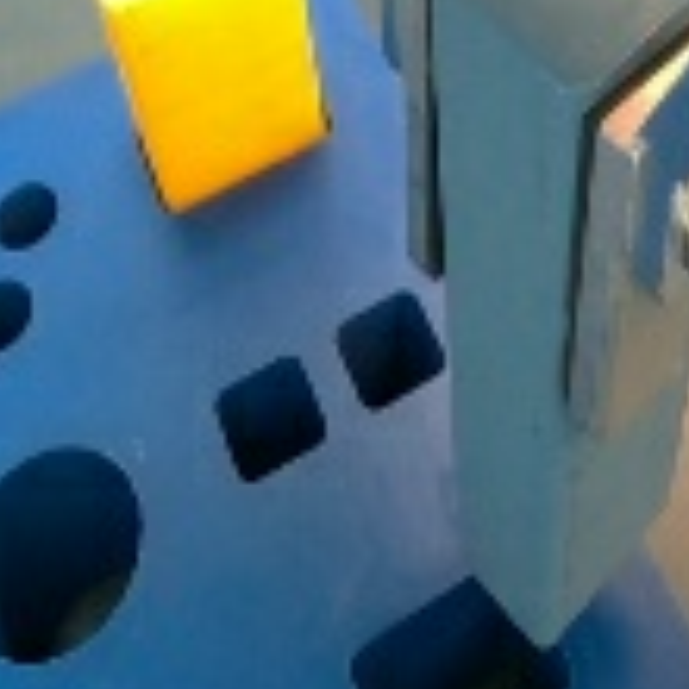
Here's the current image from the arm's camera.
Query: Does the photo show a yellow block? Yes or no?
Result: yes
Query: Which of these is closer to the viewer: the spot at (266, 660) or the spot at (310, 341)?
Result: the spot at (266, 660)
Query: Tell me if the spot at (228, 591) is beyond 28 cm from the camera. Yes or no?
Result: no
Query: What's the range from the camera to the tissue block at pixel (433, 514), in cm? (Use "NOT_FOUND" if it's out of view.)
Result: NOT_FOUND
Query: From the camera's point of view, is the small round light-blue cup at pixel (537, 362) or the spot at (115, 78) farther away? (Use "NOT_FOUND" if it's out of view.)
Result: NOT_FOUND
